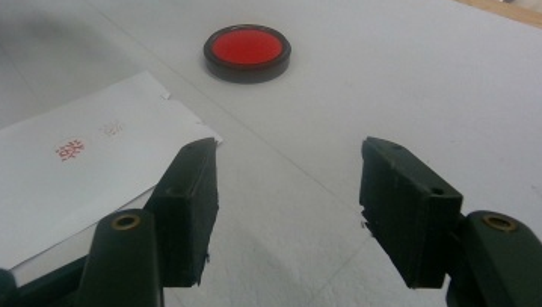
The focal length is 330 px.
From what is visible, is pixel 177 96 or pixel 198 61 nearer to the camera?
pixel 177 96

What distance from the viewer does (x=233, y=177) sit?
0.18m

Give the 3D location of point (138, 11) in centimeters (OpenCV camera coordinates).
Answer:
(-13.2, -14.2, 31.8)

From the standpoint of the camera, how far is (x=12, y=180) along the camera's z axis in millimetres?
177

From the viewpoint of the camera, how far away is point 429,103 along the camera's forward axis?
9.16 inches

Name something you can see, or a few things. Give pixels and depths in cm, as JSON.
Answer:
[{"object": "slip", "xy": [38, 168], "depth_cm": 18.3}]

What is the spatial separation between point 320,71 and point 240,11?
125mm

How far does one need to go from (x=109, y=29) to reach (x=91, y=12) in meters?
0.04

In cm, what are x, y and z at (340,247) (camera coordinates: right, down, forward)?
(3.3, 4.4, 15.8)

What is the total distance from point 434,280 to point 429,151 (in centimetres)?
14.2

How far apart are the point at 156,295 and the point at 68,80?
244 millimetres

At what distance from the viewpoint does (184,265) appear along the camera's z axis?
73 mm

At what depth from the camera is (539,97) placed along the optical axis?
241 mm

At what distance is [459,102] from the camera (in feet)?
0.77

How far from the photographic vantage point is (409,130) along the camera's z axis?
0.702 feet

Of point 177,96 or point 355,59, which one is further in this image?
point 355,59

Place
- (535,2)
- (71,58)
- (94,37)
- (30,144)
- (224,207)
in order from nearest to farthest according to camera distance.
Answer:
(224,207) → (30,144) → (71,58) → (94,37) → (535,2)

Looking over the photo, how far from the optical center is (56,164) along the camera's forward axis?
186mm
